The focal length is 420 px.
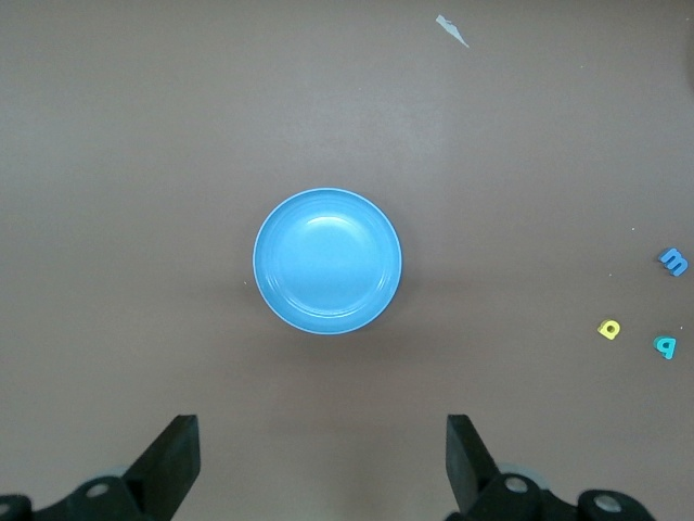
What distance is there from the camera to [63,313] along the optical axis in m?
0.599

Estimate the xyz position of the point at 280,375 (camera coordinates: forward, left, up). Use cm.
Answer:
(61.0, 10.2, -15.9)

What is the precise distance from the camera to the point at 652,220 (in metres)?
0.567

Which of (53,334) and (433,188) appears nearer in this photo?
(433,188)

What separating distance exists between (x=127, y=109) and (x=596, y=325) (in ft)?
2.325

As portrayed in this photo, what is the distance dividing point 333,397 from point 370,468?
0.127 meters

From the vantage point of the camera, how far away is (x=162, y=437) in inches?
5.27

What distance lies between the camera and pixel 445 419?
2.028 ft

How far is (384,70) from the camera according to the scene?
0.539 metres

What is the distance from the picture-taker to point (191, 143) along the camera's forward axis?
55.8 centimetres

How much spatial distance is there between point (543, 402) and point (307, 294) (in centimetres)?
38.0

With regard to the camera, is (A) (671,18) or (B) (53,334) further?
(B) (53,334)

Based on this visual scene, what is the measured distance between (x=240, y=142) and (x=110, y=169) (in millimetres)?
182

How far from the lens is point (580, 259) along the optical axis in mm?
577

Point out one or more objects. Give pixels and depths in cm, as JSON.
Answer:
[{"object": "blue plate", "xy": [328, 261], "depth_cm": 57.5}]

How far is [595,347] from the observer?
59.8cm

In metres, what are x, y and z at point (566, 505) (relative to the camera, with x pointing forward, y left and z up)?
(0.104, -0.054, -0.060)
